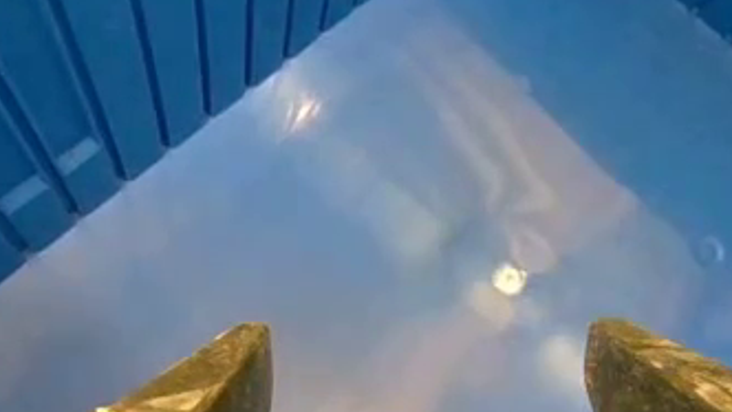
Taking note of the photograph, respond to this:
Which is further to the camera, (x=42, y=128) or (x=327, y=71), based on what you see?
(x=327, y=71)

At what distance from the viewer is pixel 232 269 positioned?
0.34 m

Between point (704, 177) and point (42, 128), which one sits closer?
point (42, 128)

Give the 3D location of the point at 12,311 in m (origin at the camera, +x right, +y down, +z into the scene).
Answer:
(-0.159, 0.048, 0.320)

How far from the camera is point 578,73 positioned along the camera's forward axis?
0.40 meters

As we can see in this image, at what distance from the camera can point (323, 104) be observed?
1.239 ft

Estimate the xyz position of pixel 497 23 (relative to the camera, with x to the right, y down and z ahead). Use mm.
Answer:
(75, -104, 411)

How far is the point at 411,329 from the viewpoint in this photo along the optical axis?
33.4cm

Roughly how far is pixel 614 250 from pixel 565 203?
34mm

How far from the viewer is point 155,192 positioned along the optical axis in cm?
34.8

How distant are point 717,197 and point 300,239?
0.730 feet

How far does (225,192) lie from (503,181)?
0.463 feet

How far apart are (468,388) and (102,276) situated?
0.580ft

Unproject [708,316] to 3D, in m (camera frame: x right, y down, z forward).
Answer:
(0.171, 0.055, 0.351)

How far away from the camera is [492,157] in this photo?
375 millimetres

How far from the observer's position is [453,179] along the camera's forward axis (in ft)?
1.20

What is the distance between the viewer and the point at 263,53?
0.36m

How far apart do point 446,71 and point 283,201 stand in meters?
0.12

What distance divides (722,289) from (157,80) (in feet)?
0.95

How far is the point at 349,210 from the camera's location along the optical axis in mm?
355

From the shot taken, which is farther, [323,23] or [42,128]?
[323,23]
